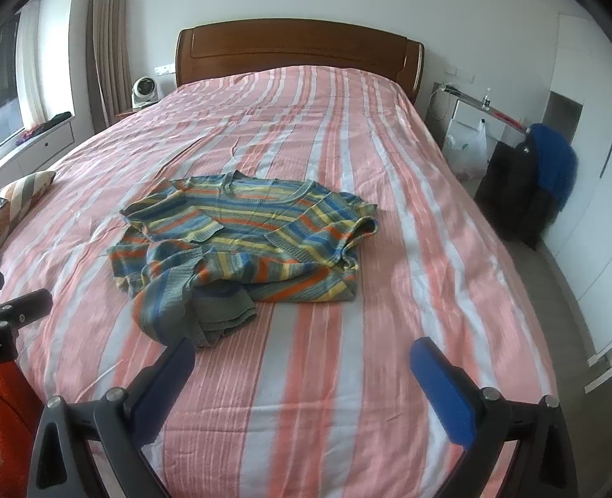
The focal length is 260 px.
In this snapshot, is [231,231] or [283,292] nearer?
[283,292]

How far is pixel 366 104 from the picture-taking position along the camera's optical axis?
122.8 cm

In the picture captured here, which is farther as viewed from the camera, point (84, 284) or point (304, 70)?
point (304, 70)

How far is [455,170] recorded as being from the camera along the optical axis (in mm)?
1410

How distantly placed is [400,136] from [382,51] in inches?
38.71

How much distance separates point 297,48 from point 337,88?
0.526 metres

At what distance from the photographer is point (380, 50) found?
1.306m

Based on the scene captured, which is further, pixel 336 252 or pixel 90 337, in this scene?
pixel 336 252

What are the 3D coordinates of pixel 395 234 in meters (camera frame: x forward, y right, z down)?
(0.423, 0.156, -0.026)

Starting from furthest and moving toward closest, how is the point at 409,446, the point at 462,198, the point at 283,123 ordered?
the point at 283,123
the point at 462,198
the point at 409,446

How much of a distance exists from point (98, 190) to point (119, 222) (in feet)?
0.629

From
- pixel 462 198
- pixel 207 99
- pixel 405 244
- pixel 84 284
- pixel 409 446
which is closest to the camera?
pixel 409 446

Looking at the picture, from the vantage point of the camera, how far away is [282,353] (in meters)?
0.247

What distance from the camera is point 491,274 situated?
1.209 feet

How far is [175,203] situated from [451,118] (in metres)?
1.610

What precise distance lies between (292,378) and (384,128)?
1.039m

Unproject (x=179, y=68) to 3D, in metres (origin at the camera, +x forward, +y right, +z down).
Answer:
(1.457, -0.983, -1.445)

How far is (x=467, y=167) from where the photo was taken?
1.381 meters

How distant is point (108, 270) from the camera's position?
0.951 ft

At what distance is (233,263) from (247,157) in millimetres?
402

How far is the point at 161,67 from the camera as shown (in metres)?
1.538

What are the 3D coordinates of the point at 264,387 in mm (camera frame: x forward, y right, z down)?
(219, -40, 134)

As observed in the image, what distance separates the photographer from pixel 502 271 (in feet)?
1.259
